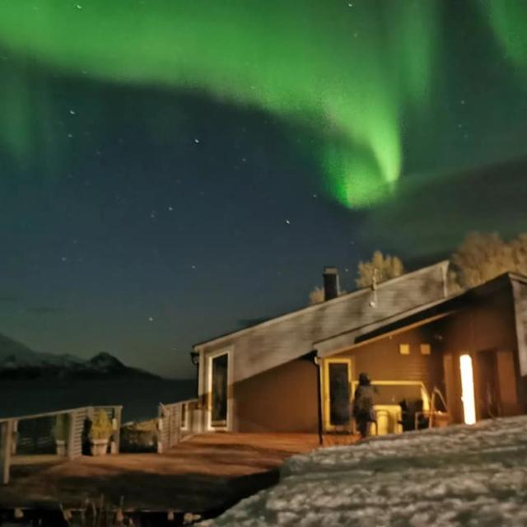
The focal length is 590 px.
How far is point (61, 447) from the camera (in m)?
13.516
